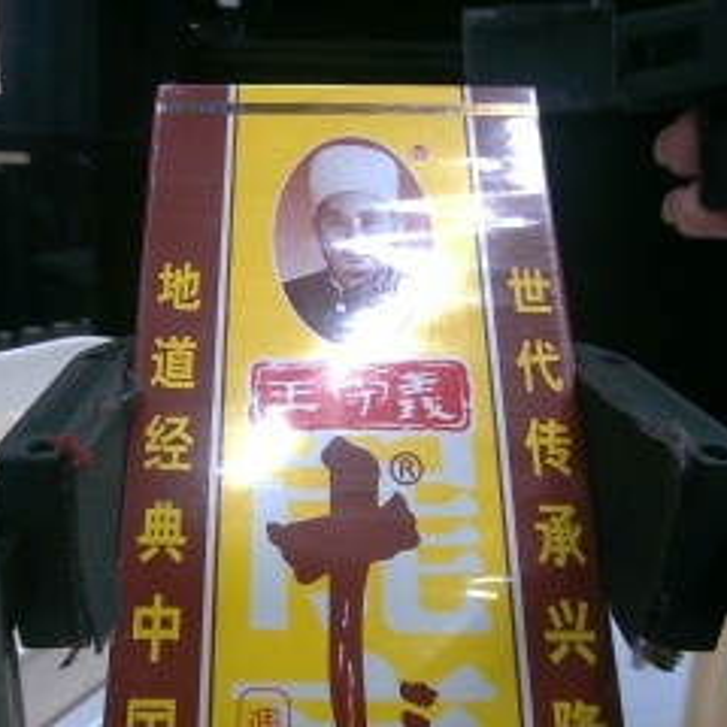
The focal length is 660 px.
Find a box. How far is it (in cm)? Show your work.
Position in the image: (355, 422)
Edge pixels: (140, 405), (574, 405)
Span in pixels = 574 - 140 = 434 px
Physical span ≈ 5.0 cm
Depth = focal length · physical span / span in pixels = 660 · 5.0 / 434 = 7.6 cm
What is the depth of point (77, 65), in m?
2.029
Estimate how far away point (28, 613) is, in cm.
6.4
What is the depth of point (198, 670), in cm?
6.8
